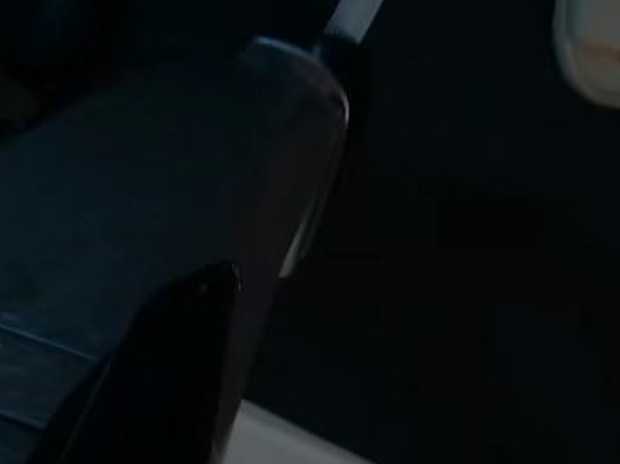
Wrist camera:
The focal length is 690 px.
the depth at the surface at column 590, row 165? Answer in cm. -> 56.5 centimeters
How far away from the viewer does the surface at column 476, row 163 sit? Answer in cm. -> 58.2 centimeters
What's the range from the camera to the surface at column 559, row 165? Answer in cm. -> 57.0 centimeters
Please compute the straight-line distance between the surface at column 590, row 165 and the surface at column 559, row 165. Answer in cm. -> 2.6 centimeters
